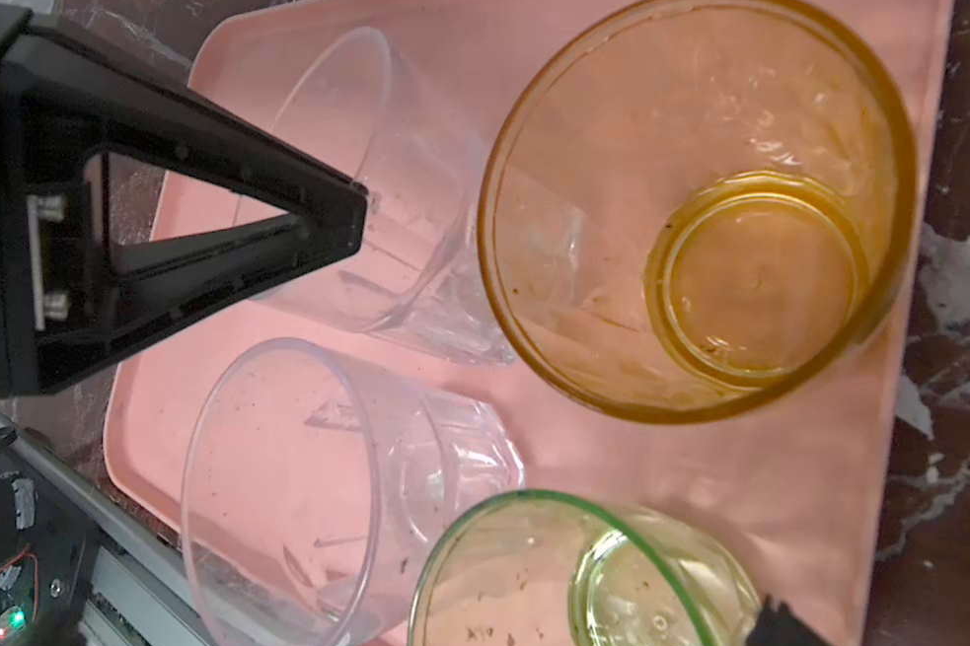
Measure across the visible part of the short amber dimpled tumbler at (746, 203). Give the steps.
Actual span ≈ 8.2 cm
Edge pixels: (480, 209), (914, 200)
Span in the image = √((914 - 480)² + (209 - 200)²) = 434 px
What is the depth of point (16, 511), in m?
0.442
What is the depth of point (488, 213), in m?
0.158
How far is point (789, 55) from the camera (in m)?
0.134
